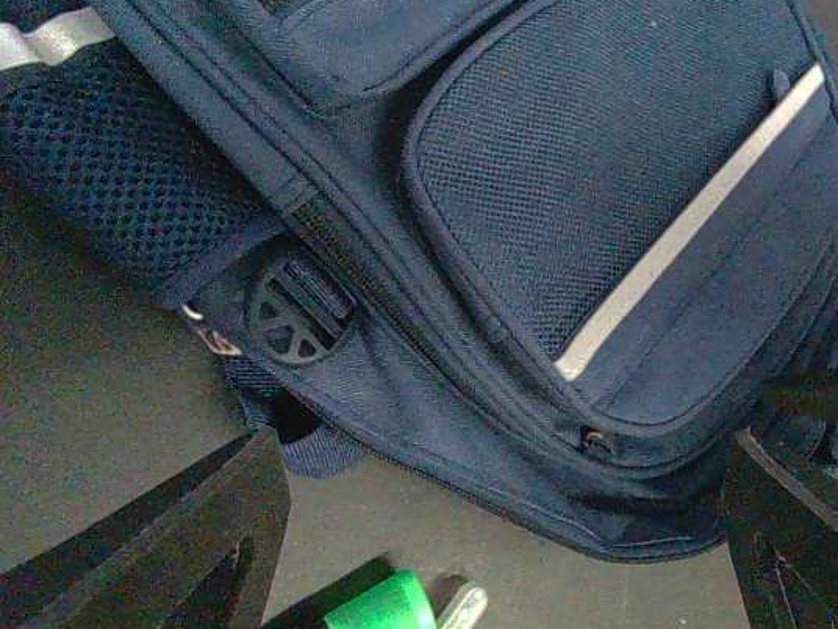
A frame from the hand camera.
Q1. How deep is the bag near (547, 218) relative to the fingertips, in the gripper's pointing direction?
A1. It's 10 centimeters.

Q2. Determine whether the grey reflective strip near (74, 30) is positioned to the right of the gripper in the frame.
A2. No.

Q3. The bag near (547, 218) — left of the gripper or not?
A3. No.

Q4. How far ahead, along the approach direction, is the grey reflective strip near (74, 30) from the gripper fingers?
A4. 7 centimeters or so.

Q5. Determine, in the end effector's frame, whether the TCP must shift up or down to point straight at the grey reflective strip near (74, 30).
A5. You'd move up.

